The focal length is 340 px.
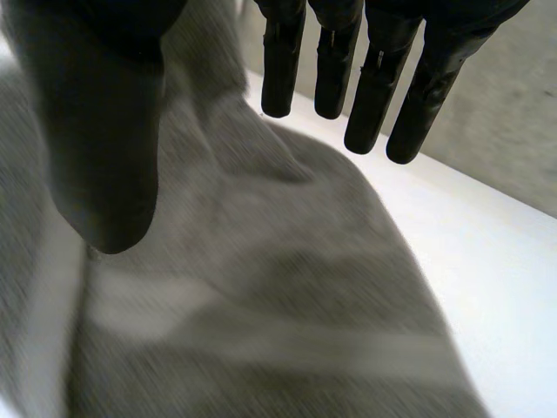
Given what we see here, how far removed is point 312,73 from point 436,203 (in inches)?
18.82

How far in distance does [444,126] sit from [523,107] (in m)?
0.124

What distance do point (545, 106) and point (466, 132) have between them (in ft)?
0.385

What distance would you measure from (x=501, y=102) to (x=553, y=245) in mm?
263

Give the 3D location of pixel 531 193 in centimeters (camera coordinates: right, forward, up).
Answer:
(43.5, 57.7, 2.1)

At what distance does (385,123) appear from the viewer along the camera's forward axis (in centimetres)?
70.7

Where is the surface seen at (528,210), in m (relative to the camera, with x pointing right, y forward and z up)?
(0.409, 0.549, -0.007)

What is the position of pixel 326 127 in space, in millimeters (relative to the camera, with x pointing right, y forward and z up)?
(97, 646, 148)

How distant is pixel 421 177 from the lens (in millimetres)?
533

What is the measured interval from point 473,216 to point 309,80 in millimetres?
507

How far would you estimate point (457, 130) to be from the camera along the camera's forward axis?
2.066 feet

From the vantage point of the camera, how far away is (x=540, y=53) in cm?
53.1

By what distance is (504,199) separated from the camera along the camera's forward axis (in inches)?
22.14

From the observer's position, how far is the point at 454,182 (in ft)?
1.859

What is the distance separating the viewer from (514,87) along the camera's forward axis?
56.0cm

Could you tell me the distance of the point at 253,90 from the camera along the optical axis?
0.739 meters

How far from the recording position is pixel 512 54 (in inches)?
21.78

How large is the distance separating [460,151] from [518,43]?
188 mm
